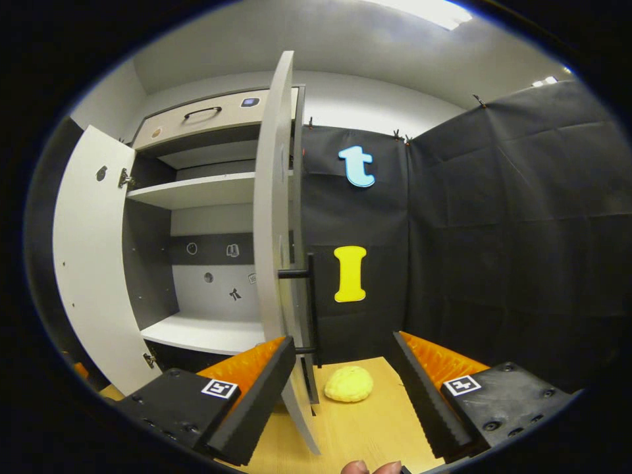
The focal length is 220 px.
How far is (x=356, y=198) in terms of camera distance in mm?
1104

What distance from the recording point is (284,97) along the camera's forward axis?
19.5 centimetres

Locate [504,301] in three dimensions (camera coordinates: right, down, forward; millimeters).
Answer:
(705, 279, 522)

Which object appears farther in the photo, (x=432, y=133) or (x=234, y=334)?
(x=432, y=133)

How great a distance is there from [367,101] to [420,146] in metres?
0.71

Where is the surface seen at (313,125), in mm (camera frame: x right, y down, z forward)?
(-33, -786, 1145)

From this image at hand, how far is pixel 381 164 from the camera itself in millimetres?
1159

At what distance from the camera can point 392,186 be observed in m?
1.15

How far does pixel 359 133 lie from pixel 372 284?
1.03 m

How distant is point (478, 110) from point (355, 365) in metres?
1.47

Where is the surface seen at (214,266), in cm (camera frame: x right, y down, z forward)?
(-38.1, 12.2, 71.4)

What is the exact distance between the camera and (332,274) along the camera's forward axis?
104.0cm

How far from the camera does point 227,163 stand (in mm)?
708

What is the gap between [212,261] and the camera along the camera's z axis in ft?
2.34

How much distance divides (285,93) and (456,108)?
9.381 feet

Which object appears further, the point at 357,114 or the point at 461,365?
the point at 357,114

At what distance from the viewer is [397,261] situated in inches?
43.67

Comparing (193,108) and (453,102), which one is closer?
(193,108)

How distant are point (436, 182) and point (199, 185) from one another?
3.461 ft

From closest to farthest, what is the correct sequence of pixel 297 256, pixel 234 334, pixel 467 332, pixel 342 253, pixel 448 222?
1. pixel 297 256
2. pixel 234 334
3. pixel 467 332
4. pixel 448 222
5. pixel 342 253

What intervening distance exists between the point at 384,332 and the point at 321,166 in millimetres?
1131

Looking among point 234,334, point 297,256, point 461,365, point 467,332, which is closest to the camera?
point 461,365

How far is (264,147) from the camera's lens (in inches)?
6.76
